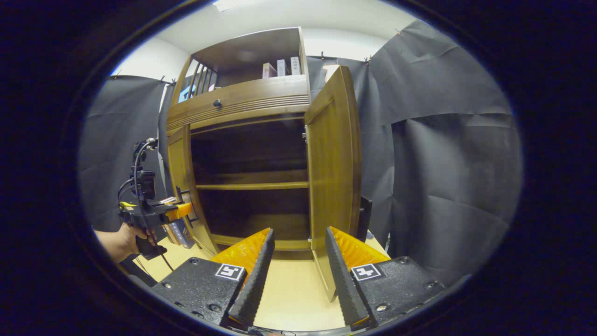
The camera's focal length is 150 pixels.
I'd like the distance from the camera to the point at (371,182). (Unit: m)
1.017
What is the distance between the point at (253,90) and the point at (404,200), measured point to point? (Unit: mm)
1012
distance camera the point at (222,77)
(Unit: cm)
66.2
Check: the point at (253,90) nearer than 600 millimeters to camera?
Yes
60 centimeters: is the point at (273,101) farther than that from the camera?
No
